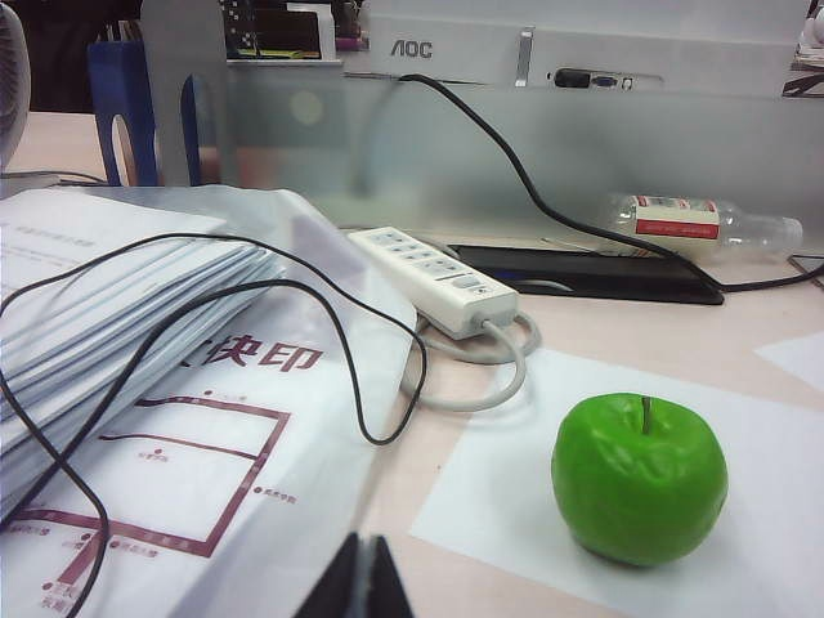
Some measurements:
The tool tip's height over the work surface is 6.4 inches.
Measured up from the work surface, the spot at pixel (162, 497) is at 1.1 inches.
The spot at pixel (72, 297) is 3.2 inches above the work surface.
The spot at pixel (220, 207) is 3.0 inches above the work surface.
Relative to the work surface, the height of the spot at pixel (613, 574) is 0.0 inches.
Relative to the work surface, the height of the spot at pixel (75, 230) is 3.2 inches.
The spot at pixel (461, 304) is 1.6 inches above the work surface.
